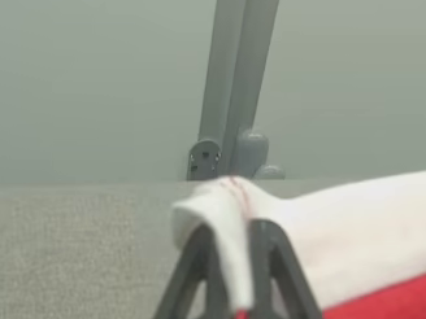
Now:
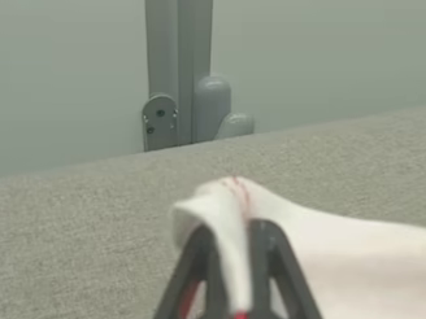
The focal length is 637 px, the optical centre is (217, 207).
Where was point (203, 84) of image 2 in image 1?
[245, 135]
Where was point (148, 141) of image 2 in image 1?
[190, 176]
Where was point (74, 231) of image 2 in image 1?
[152, 230]
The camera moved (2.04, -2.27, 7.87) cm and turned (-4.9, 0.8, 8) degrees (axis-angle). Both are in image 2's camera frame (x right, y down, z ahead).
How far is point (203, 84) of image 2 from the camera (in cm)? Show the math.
Same point in image 1: (245, 135)
Lens distortion: small
With the camera's turn undone = (245, 135) rotated by (4.9, -0.8, -8) degrees = (222, 77)
Parallax in x = 222 - 203 = 19 px
Pixels from centre = 222 - 217 = 5 px
Depth = (focal length * move right - pixels from centre * move ahead) / parallax = (637 * 2.04 - 5 * 7.87) / 19 = (1299.48 - 39.35) / 19 = 1260.13 / 19 = 66.3 cm
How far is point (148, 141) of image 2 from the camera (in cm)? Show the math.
Same point in image 1: (190, 176)
Lens distortion: small
With the camera's turn undone = (190, 176) rotated by (4.9, -0.8, -8) degrees = (173, 126)
Parallax in x = 173 - 148 = 25 px
Pixels from centre = 173 - 217 = -44 px
Depth = (focal length * move right - pixels from centre * move ahead) / parallax = (637 * 2.04 - (-44) * 7.87) / 25 = (1299.48 - (-346.28)) / 25 = 1645.76 / 25 = 65.8 cm
